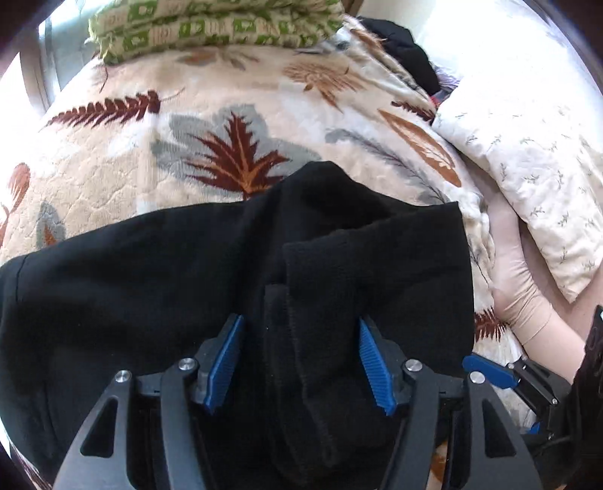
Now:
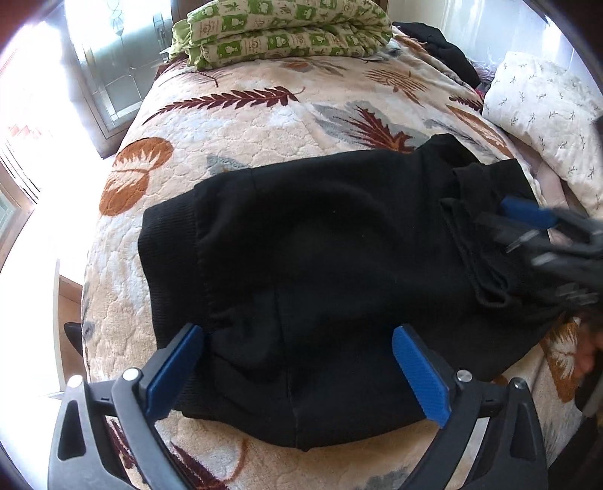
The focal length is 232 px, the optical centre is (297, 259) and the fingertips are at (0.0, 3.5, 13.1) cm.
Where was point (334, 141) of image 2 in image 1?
[156, 180]
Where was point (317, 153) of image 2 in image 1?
[126, 200]
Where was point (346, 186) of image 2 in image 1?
[95, 287]
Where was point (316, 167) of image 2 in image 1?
[67, 261]
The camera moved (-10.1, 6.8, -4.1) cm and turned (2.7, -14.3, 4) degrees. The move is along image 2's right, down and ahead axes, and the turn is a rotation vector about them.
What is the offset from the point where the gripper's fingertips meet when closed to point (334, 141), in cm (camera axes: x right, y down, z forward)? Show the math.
Same point in image 1: (156, 180)
Lens distortion: too large to triangulate
Estimated depth ≈ 19.9 cm
Right of the camera ≈ 3.4 cm
Down from the camera ≈ -11.1 cm
From the fingertips = (right, down, depth) - fingertips = (3.4, -11.1, 19.9) - (0.0, 3.5, 13.1) = (3.4, -14.6, 6.8) cm
Between the fingers? no
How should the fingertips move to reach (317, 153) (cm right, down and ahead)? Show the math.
Same point in image 1: (126, 200)
Lens distortion: too large to triangulate
Estimated depth ≈ 18.8 cm
Right of the camera ≈ 1.7 cm
Down from the camera ≈ -9.3 cm
From the fingertips = (right, down, depth) - fingertips = (1.7, -9.3, 18.8) - (0.0, 3.5, 13.1) = (1.7, -12.8, 5.7) cm
Between the fingers? no
